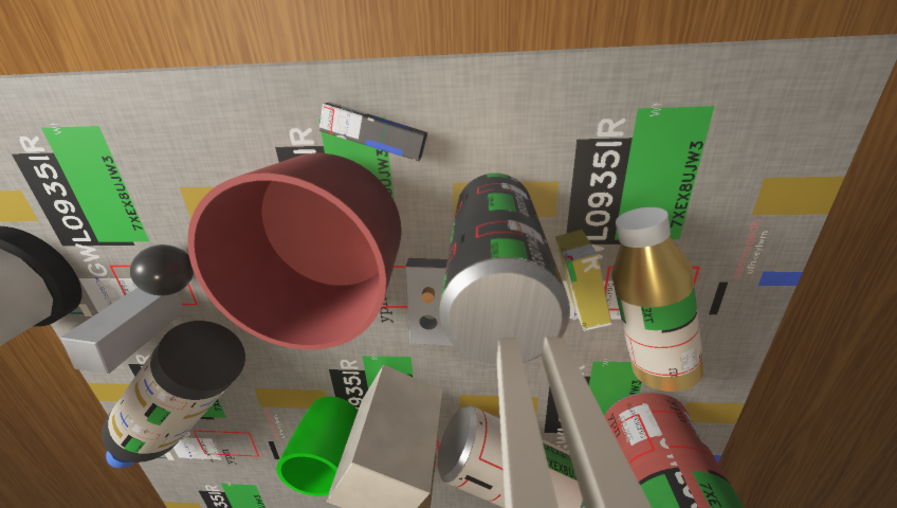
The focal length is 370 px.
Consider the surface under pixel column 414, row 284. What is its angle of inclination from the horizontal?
0°.
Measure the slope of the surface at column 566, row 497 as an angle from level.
42°.
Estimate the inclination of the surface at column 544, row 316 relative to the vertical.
90°.
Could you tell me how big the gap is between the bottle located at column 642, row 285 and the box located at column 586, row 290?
10 mm.
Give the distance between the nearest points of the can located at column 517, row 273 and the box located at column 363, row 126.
35 mm.
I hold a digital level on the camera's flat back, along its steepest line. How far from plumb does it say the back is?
63°.
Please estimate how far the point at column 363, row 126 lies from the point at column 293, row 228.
99 mm.
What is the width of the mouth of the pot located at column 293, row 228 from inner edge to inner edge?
110 mm.
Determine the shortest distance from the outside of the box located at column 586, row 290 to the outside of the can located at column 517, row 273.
24 mm.
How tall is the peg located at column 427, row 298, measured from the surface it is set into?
8 mm.
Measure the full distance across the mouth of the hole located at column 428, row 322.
15 mm.
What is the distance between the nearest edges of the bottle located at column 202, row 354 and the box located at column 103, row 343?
6 mm.
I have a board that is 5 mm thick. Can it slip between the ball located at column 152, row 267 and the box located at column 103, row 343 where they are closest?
Yes.
